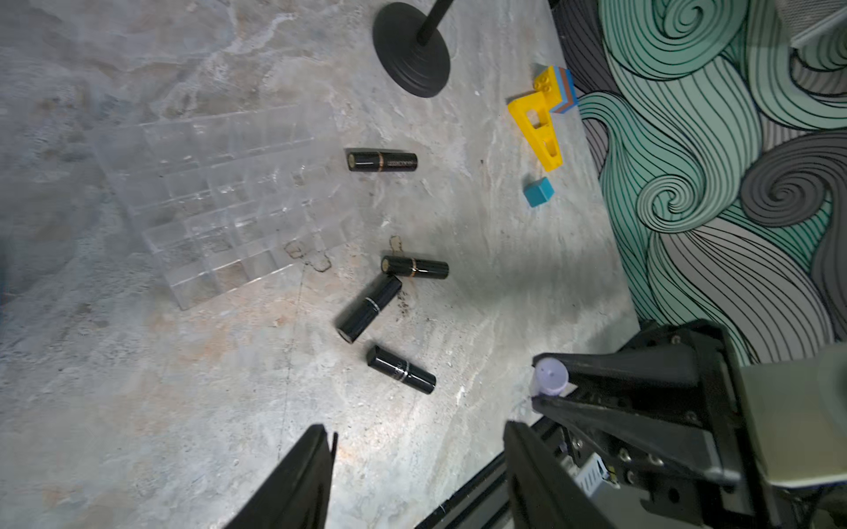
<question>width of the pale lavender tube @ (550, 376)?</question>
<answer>about 2.1cm</answer>
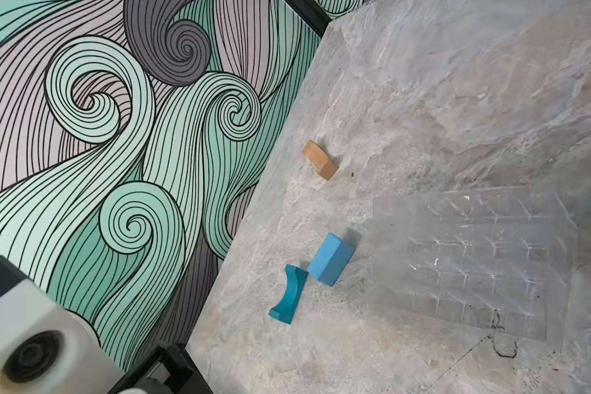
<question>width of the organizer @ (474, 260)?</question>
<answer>about 11.8cm</answer>
